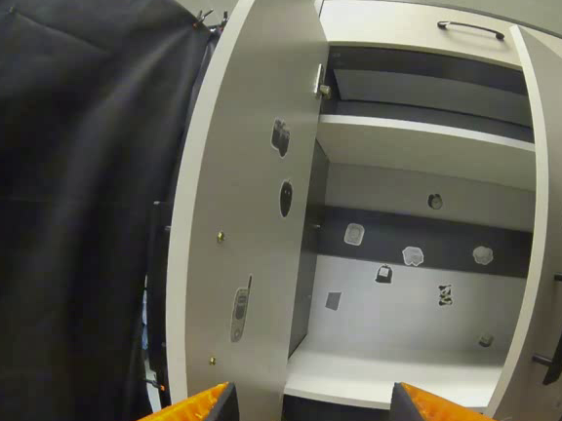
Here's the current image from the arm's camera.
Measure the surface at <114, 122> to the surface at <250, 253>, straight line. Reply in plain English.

Around 21.9 inches, point to point.

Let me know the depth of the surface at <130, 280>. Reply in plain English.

Close to 26.3 inches.

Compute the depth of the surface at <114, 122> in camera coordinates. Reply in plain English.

The surface at <114, 122> sits about 23.4 inches away.

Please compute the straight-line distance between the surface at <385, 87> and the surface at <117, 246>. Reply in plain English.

About 27.2 inches.

